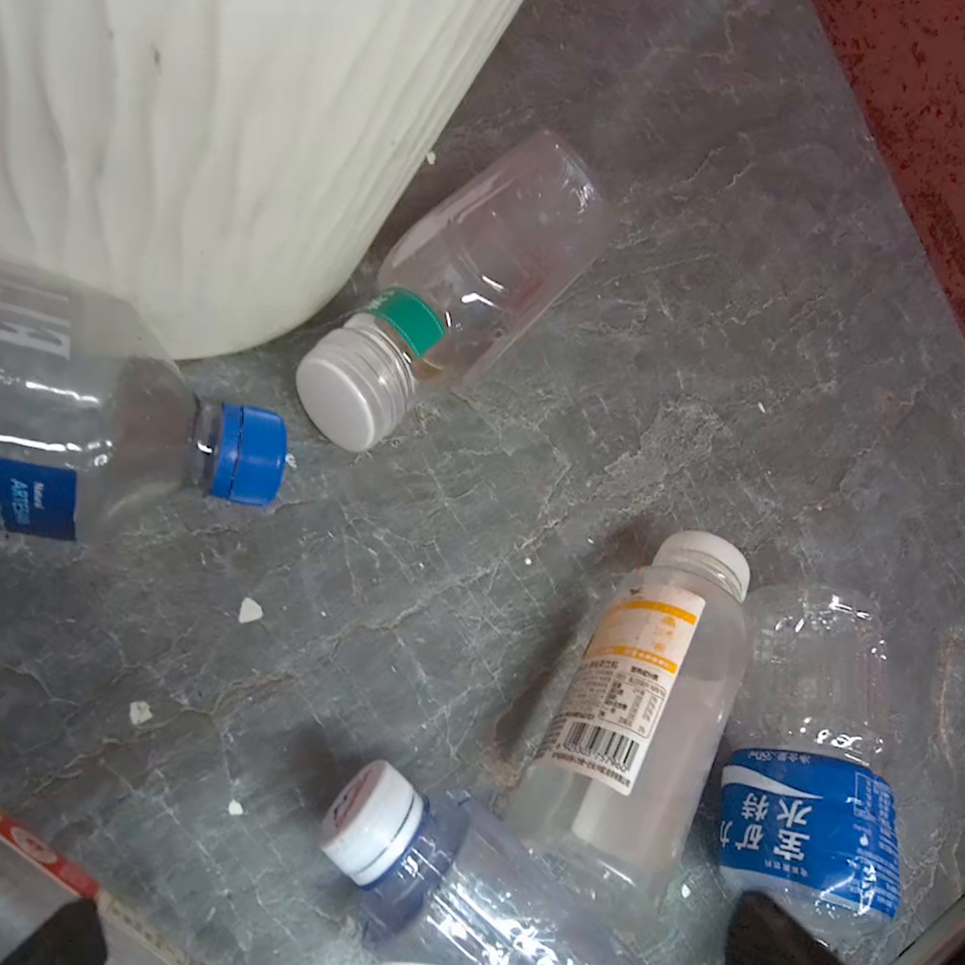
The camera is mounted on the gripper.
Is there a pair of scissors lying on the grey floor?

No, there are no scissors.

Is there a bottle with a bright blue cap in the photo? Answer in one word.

Yes

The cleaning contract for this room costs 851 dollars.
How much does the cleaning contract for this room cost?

851 dollars

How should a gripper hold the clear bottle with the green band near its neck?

Gently, so it isn't crushed

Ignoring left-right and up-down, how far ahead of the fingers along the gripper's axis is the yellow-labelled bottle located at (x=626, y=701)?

Approx. 134 millimetres.

